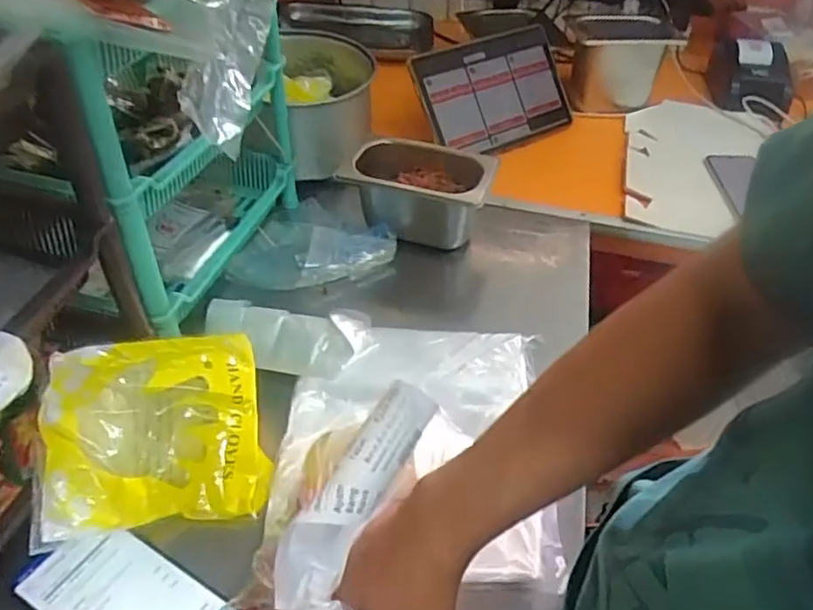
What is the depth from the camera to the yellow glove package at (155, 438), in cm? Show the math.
Edges: (40, 463), (272, 463)
True span across the view ≈ 18.3 cm
Span in pixels = 272 - 40 = 232 px
Focal length ≈ 640 px
Depth = focal length · true span / span in pixels = 640 · 18.3 / 232 = 50.5 cm
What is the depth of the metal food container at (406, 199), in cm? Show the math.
Edges: (336, 172), (481, 206)
True span across the view ≈ 18.2 cm
Span in pixels = √((481 - 336)² + (206 - 172)²) = 149 px
Depth = focal length · true span / span in pixels = 640 · 18.2 / 149 = 78.2 cm
